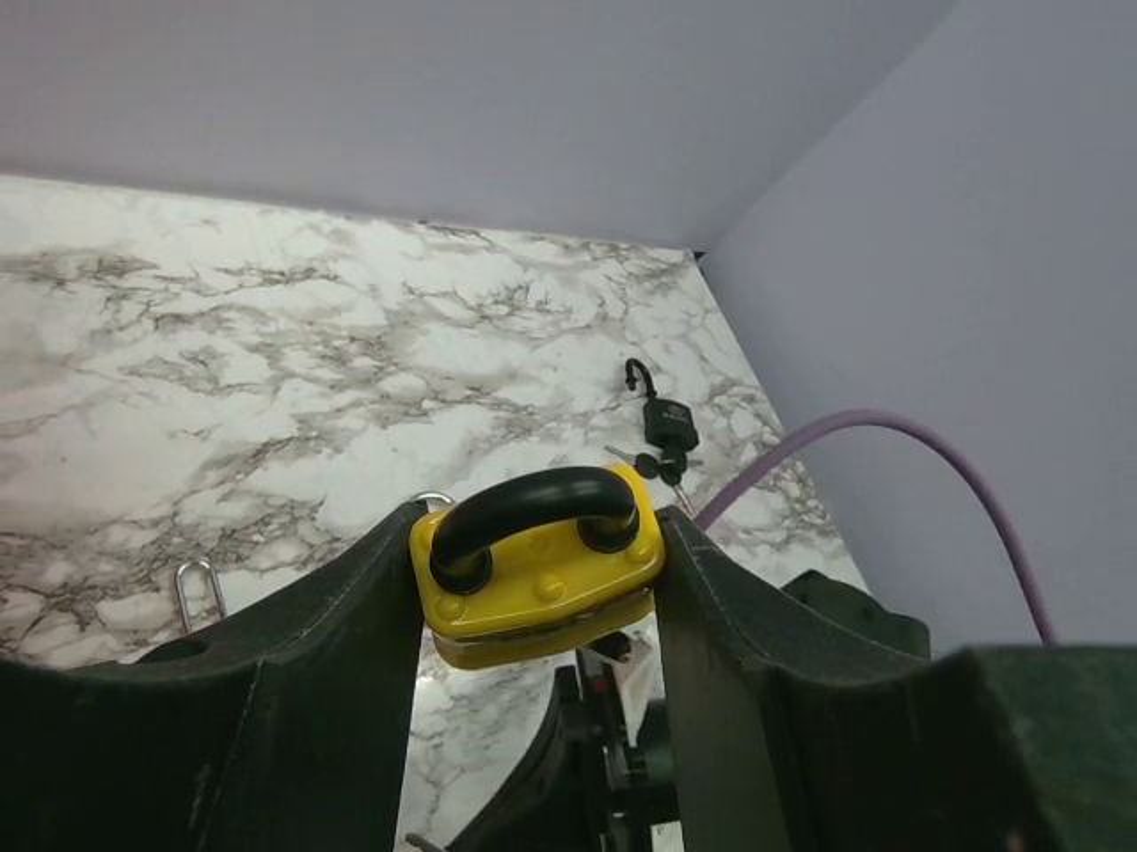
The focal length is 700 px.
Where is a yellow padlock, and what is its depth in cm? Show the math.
Pixel: (542, 563)
Edges: (420, 594), (660, 534)
Span in the image = √((660 − 420)² + (594 − 534)²) = 247 px
True span ≈ 4.2 cm
Distance = focal length × true span / span in the image = 700 × 4.2 / 247 = 11.9 cm
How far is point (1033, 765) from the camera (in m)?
0.031
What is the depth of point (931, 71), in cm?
75.5
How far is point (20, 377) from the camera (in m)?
0.443
